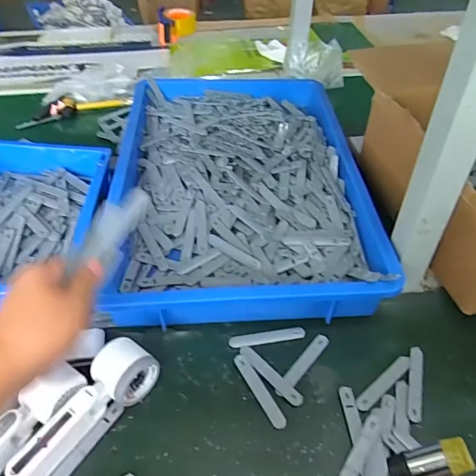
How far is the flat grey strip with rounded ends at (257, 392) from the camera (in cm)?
49.6
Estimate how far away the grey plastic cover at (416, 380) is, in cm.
50.1
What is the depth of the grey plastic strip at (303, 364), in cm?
51.5
